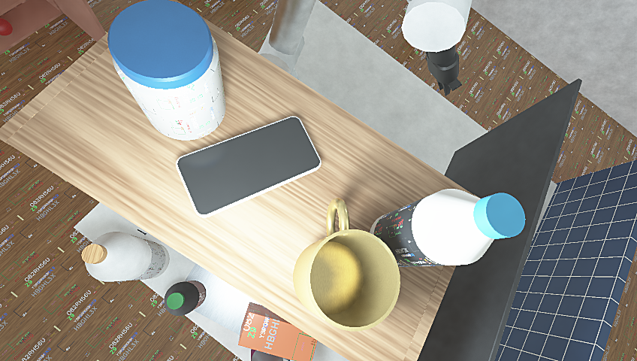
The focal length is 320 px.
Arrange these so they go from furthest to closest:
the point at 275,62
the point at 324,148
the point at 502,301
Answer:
the point at 275,62
the point at 502,301
the point at 324,148

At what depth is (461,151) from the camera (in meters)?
0.90

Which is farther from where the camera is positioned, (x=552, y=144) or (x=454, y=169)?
(x=454, y=169)

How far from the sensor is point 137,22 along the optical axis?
0.27 meters

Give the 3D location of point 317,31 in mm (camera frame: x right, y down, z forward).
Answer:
(-4, -502, 1085)

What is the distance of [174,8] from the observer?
0.28 meters

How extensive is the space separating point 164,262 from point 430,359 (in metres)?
0.60

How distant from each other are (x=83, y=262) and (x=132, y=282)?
0.743 feet

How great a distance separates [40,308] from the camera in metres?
1.35

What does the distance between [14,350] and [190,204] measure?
1583 mm

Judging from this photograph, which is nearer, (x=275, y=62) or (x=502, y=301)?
(x=502, y=301)

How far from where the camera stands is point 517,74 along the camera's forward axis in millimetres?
2253

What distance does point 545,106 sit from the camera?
2.086 feet

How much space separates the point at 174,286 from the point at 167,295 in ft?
0.07

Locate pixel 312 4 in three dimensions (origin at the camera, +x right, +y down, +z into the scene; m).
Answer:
(-0.012, -0.363, 0.665)

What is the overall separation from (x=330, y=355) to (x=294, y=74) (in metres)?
0.79

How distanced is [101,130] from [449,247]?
369 mm

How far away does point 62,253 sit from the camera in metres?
1.42

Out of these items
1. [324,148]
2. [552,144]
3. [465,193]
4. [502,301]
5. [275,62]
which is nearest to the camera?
[465,193]

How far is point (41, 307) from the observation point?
135.3 centimetres

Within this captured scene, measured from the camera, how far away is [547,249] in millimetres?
949

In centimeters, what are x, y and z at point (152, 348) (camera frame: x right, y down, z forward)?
(-71.9, 72.5, 139.2)
